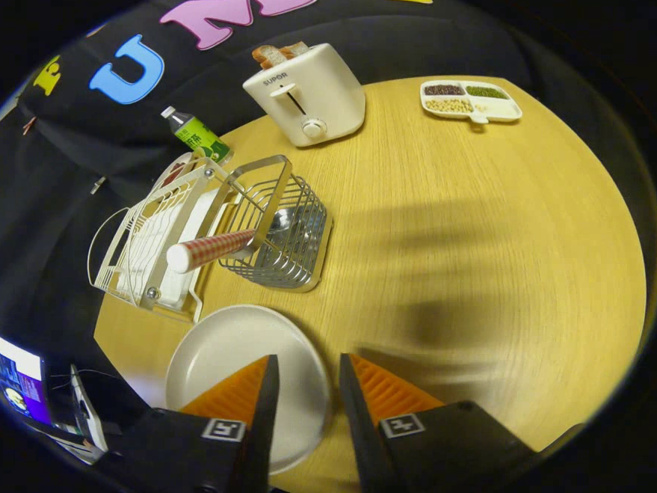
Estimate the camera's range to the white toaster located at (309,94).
26.1 cm
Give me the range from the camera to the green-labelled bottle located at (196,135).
40.7 cm
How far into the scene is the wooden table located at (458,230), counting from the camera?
20.1 cm
